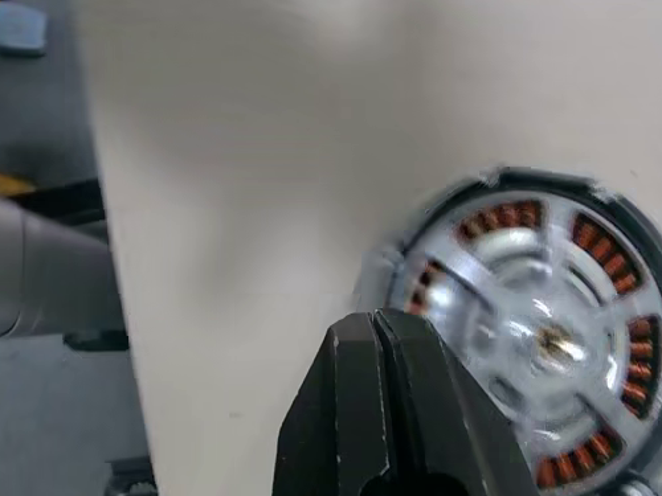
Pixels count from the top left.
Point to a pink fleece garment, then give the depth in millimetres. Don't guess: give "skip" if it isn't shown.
skip

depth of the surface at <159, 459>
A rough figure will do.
Approx. 138 mm

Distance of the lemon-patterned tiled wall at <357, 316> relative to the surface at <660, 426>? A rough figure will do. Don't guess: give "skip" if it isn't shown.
skip

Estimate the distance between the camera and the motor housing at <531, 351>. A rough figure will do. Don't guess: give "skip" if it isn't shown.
Approx. 119 mm

